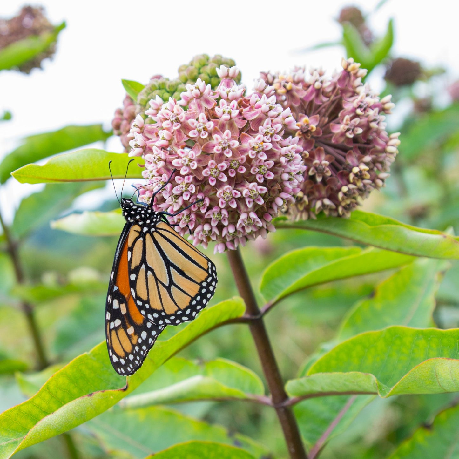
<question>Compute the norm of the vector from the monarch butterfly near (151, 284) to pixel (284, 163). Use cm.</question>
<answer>6.9 cm.</answer>
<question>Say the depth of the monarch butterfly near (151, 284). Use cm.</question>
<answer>22.5 cm.</answer>
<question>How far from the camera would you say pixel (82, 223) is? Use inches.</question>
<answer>9.2 in.</answer>
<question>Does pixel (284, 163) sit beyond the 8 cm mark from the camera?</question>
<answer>Yes.</answer>
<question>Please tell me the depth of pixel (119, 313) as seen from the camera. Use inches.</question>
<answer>8.6 in.</answer>
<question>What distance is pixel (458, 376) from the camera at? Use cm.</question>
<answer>16.8 cm.</answer>
